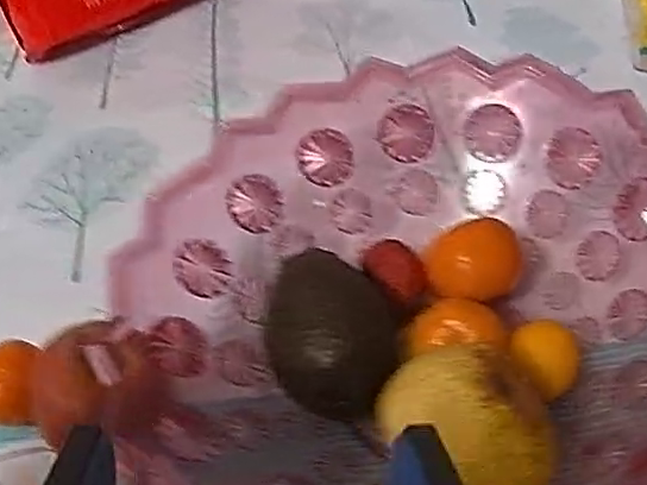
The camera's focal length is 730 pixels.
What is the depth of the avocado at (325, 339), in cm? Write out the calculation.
Physical size ≈ 5.9 cm
Endpoints: (292, 397), (363, 274)
Size in pixels = √((363 - 292)² + (397 - 274)²) = 142 px
Depth = focal length · physical size / size in pixels = 730 · 5.9 / 142 = 30.3 cm
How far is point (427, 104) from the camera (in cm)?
35.2
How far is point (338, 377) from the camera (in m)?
0.285
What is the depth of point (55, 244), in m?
0.439
